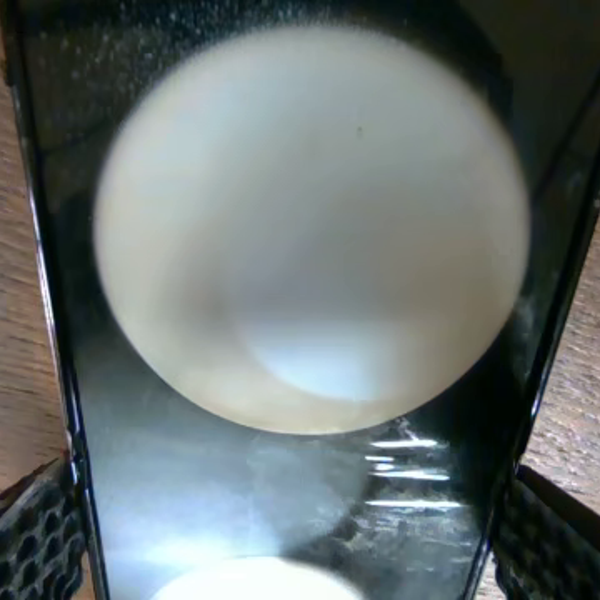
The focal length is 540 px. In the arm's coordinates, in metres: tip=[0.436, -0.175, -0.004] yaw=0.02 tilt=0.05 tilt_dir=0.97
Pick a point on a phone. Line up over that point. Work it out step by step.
Phone: pixel (209, 490)
Where the gripper would land: (295, 492)
Gap right in the picture ≈ -0.014 m
Gap up in the picture ≈ 0.006 m
Picture right, in the arm's axes = (cos(yaw), sin(yaw)) = (cos(0.02), sin(0.02)) = (1.000, 0.020)
Picture up, in the arm's axes = (-sin(yaw), cos(yaw)) = (-0.020, 1.000)
Move = gap right × picture right + gap up × picture up = -0.014 × (1.000, 0.020) + 0.006 × (-0.020, 1.000) = (-0.014, 0.006) m
New position = tip + move = (0.436, -0.175) + (-0.014, 0.006) = (0.422, -0.169) m
Distance to move = √((-0.014)² + 0.006²) = 0.015 m
Already lined up (within 0.02 m)? 0.015 < 0.02, so yes
